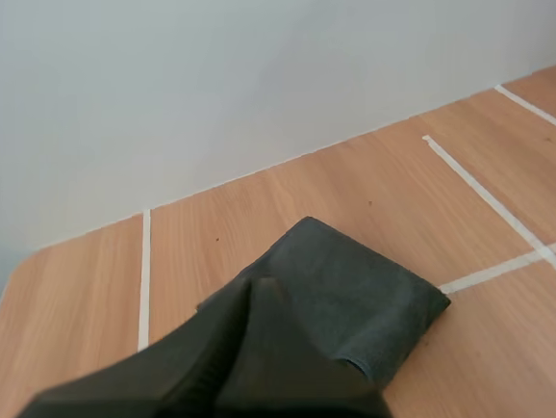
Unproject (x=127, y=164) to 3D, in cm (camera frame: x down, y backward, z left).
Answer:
(-6.4, -53.5, 21.3)

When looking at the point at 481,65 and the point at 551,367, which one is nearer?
the point at 551,367

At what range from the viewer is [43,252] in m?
0.60

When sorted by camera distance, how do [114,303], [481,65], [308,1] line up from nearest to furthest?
[308,1] < [114,303] < [481,65]

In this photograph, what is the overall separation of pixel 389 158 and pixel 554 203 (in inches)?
8.44

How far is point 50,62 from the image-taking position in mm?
426

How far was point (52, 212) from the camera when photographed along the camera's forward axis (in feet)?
1.82

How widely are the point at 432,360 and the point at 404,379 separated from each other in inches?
1.24

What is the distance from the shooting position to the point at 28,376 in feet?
1.51

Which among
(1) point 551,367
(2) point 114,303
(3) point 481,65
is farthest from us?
(3) point 481,65

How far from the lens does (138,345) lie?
446 mm

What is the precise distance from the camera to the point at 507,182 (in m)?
0.45

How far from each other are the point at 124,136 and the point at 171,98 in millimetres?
83

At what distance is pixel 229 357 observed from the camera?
0.08 metres

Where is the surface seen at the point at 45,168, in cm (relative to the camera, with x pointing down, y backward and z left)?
(-5.5, -50.7, 31.1)

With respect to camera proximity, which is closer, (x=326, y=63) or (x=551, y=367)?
(x=551, y=367)

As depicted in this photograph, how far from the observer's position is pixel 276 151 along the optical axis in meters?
0.59

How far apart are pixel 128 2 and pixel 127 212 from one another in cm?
30.4

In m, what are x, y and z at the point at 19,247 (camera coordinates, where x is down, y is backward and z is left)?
(0.057, -0.580, 0.392)

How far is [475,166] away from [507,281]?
7.09 inches

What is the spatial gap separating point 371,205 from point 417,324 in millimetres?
195

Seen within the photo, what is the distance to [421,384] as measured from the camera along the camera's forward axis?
1.075 feet

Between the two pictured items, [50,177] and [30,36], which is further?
[50,177]
